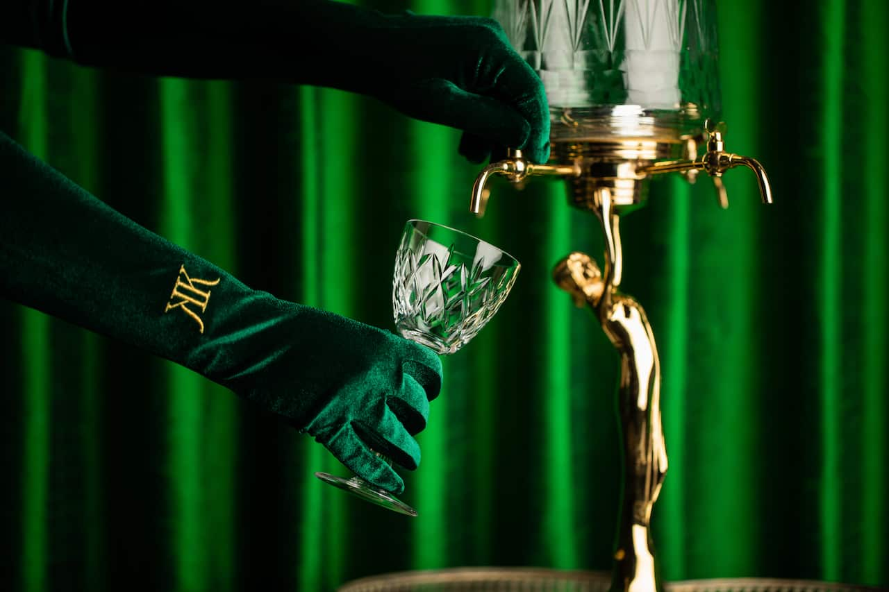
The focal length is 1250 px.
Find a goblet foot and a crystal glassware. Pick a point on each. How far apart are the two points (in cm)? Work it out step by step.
Goblet foot: pixel (368, 493), depth ≈ 68.7 cm
Crystal glassware: pixel (440, 307), depth ≈ 72.2 cm
Difference across the image ≈ 10.9 cm
Depth difference = 72.2 - 68.7 = 3.5 cm
Distance = √(difference across the image² + depth difference²) = √(10.9² + 3.5²) = 11.4 cm
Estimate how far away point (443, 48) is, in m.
0.718
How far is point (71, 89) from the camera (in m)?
1.034
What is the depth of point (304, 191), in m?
1.026
